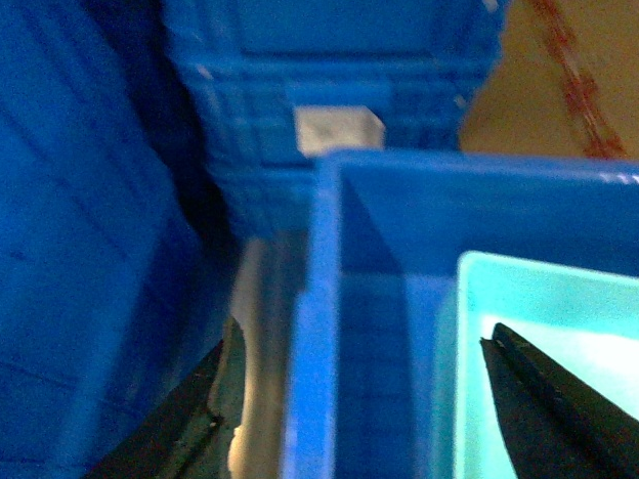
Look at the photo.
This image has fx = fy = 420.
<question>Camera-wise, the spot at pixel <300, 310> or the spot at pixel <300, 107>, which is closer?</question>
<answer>The spot at pixel <300, 310></answer>
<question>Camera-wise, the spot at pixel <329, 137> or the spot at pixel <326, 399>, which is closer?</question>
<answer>The spot at pixel <326, 399></answer>
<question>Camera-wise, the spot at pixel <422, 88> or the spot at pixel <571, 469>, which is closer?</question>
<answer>The spot at pixel <571, 469></answer>
